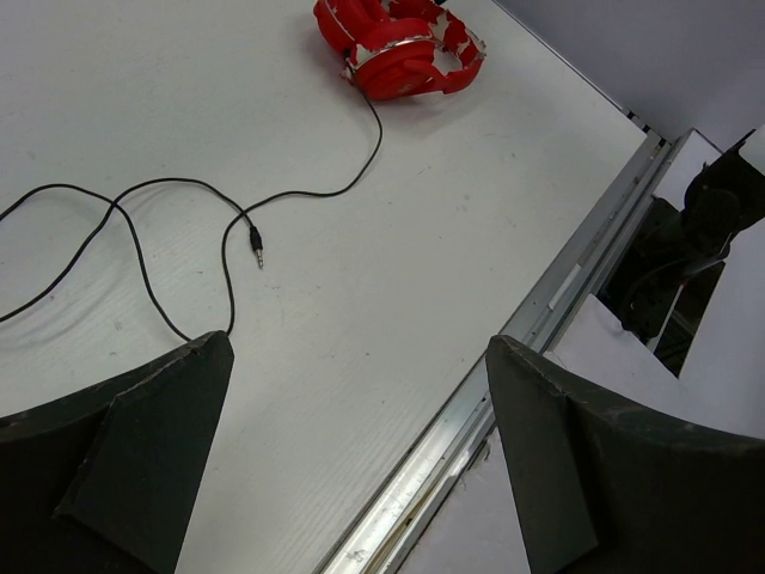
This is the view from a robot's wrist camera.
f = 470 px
Taking the aluminium rail seen at <527, 323> as zero, is the gripper's sideways error toward the camera's right or left?
left
If I tell you to grab whichever is farther right in the image, which do you take, the aluminium rail seen at <527, 323> or the plug seen at <256, 250>?
the aluminium rail
In a list sorted by decreasing x-coordinate, would an object exactly at the image centre come before or after the plug seen at <256, 250>?
before
